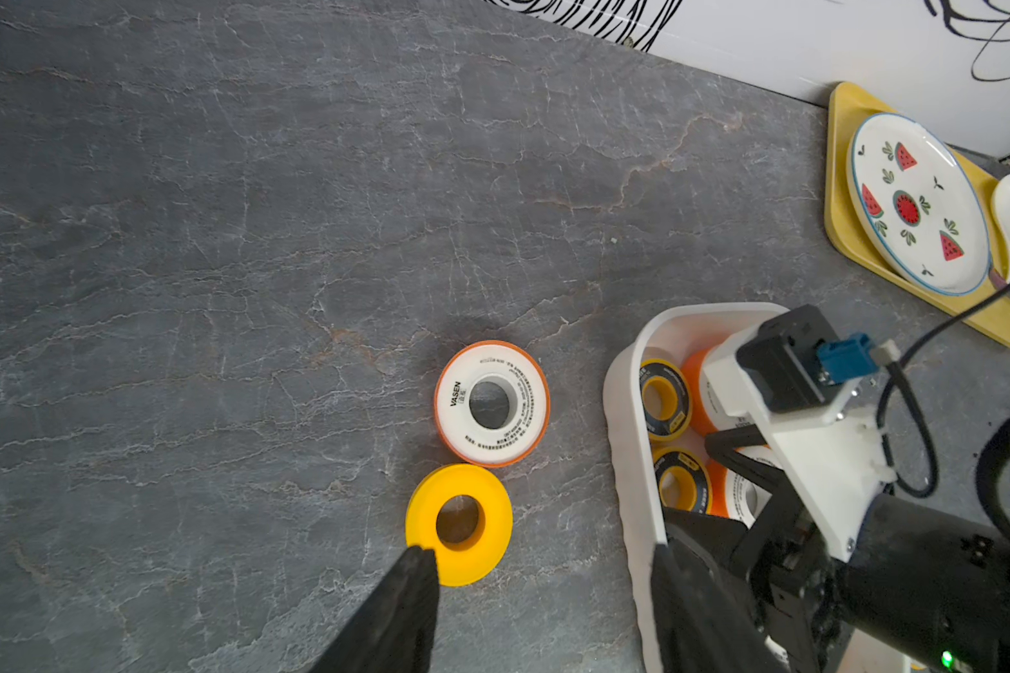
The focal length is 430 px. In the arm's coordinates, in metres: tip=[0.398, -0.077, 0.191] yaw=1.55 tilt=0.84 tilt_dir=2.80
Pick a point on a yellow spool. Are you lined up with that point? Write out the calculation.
Yellow spool: at (495, 529)
Going straight down, the gripper lands at: (446, 507)
Offset right in the image ≈ 0.027 m
Offset up in the image ≈ -0.010 m
Image right, in the arm's axes = (cos(yaw), sin(yaw)) = (cos(1.55), sin(1.55)) = (0.021, 1.000)
Image up, in the arm's axes = (-sin(yaw), cos(yaw)) = (-1.000, 0.021)
Move = offset right · image right + offset up · image up = 0.027 · (0.021, 1.000) + (-0.010) · (-1.000, 0.021) = (0.011, 0.027) m
Goal = tip + move = (0.398, -0.077) + (0.011, 0.027) = (0.409, -0.050) m
Length of the move = √(0.011² + 0.027²) = 0.029 m
Lined up (within 0.02 m)? 0.029 ≥ 0.02, so no
